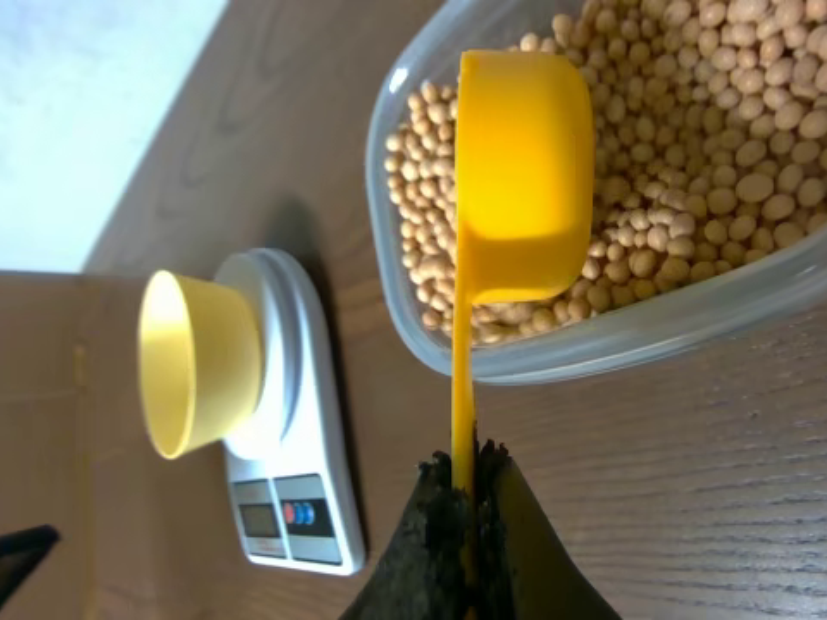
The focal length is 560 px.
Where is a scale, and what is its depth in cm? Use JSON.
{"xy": [292, 493], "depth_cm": 36.1}
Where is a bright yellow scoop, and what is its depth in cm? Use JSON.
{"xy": [524, 111], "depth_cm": 12.1}
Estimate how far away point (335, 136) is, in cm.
36.6
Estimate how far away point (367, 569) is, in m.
0.334
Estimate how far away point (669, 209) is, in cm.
15.3
